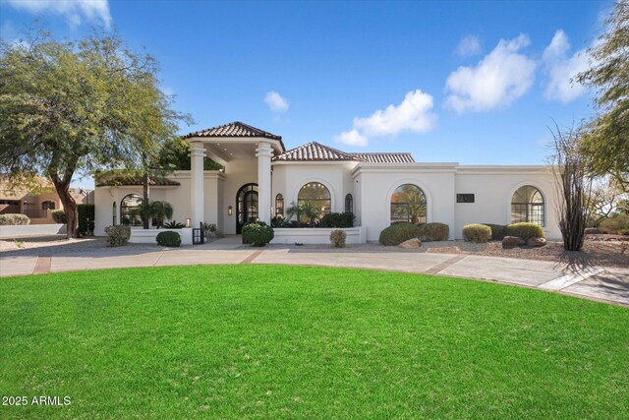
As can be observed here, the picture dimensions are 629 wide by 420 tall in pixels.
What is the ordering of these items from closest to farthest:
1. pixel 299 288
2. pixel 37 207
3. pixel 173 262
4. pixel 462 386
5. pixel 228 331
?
pixel 462 386 → pixel 228 331 → pixel 299 288 → pixel 173 262 → pixel 37 207

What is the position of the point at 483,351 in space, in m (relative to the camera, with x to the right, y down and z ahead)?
(2.21, 1.85, 4.58)

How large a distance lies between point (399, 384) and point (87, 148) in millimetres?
17635

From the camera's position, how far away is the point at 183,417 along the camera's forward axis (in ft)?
10.5

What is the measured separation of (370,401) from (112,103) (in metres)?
18.4

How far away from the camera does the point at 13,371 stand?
4051 mm

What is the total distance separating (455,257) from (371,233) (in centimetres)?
660

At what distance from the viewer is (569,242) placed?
13922 mm

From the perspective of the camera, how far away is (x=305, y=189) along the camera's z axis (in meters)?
20.5

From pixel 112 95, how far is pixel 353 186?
1357 cm

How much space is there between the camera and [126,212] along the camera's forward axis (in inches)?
922

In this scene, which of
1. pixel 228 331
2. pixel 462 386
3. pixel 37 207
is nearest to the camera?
pixel 462 386

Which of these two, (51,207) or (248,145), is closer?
(248,145)

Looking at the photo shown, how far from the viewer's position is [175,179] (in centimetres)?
2347

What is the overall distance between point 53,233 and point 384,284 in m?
31.8

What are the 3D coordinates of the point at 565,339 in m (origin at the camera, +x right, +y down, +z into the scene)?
(3.58, 1.85, 4.98)

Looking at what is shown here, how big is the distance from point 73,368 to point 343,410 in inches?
126

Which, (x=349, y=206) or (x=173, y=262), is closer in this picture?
(x=173, y=262)

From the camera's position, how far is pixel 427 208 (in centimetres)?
1916

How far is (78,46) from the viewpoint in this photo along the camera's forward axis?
59.1 feet

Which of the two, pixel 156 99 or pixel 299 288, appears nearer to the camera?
pixel 299 288

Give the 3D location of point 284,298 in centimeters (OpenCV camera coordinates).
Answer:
(-59, 175, 693)

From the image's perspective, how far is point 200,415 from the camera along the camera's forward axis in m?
3.23
